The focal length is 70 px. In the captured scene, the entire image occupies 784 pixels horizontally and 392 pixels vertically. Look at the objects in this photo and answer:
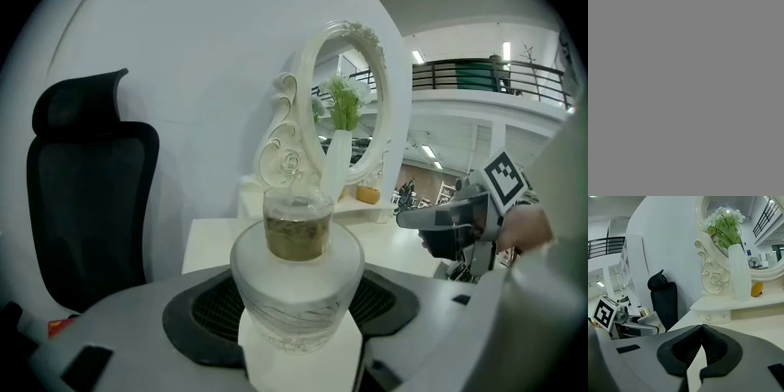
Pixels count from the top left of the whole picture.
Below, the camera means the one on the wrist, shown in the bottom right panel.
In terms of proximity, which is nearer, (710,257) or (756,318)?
(756,318)

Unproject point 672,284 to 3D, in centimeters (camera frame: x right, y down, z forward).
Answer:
(-11.2, -7.5, 59.7)

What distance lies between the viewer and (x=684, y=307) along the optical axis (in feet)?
2.336

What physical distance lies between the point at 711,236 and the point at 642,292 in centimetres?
101.1

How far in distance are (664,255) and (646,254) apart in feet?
1.725

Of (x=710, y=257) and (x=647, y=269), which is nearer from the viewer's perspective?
(x=710, y=257)

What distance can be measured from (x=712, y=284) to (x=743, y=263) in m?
0.194

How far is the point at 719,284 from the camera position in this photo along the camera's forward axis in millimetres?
323

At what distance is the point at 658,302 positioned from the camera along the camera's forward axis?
2.583 ft

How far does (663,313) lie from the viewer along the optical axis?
722 millimetres

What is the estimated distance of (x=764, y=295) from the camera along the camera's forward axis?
169 millimetres

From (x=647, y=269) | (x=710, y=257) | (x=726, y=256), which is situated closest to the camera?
(x=726, y=256)

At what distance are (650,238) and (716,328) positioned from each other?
1.188 meters

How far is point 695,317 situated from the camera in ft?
1.355

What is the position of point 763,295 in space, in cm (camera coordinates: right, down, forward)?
(29.5, 1.2, 17.2)

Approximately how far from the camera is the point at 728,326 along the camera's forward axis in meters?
0.237

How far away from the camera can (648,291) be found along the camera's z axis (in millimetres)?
990

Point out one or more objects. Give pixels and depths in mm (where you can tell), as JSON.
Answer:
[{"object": "bottle", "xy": [643, 313], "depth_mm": 207}, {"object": "ornate white mirror", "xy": [751, 227]}]
